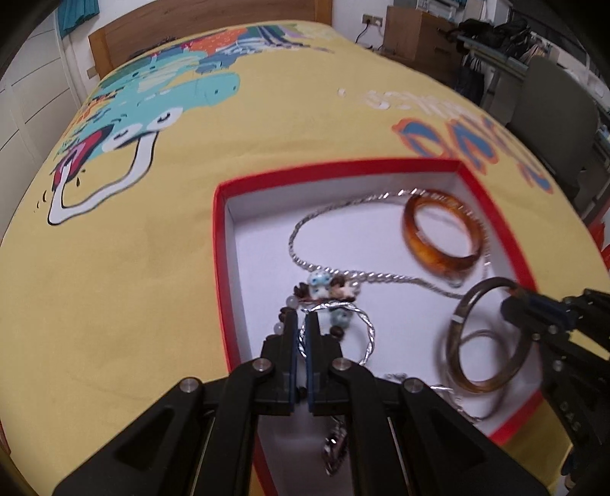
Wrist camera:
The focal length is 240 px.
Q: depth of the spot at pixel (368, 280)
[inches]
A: Measured from the camera, the spot at pixel (368, 280) is 5.8 inches away.
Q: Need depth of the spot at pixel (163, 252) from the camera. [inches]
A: The image puts the spot at pixel (163, 252) at a depth of 6.2 inches.
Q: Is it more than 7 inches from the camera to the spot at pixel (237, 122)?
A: yes
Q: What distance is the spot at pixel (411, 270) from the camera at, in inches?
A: In this image, the depth of the spot at pixel (411, 270) is roughly 5.9 inches.
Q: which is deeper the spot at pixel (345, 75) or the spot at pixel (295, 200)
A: Of the two, the spot at pixel (345, 75) and the spot at pixel (295, 200), the farther is the spot at pixel (345, 75).
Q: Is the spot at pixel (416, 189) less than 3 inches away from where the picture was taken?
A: no
